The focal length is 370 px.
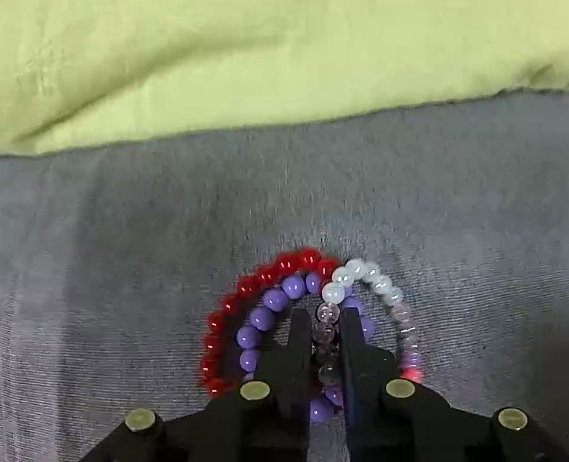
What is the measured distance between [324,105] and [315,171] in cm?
4.3

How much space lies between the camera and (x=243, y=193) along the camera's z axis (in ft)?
0.588

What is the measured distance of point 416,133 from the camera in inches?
7.53

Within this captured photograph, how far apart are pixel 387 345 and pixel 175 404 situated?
0.287ft

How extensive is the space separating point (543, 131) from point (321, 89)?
0.486ft

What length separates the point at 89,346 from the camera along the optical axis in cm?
14.5

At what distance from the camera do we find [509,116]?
0.643ft

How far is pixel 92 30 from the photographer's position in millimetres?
162

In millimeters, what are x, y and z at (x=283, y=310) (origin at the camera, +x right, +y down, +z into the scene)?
(-1, 31, 144)

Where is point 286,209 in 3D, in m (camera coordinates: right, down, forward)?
(0.001, -0.010, 0.172)

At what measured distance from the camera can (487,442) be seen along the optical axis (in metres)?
0.057

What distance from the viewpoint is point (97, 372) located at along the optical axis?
138 mm

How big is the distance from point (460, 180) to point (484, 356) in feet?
0.298

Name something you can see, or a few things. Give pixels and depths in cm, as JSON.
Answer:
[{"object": "light green folded blanket", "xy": [230, 18], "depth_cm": 17.8}, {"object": "grey bedspread", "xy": [528, 233], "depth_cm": 15.4}]

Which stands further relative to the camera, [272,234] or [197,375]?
[272,234]

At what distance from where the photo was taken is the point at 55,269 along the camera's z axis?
165 millimetres

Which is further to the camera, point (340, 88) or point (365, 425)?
point (340, 88)

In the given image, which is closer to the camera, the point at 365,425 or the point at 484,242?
the point at 365,425
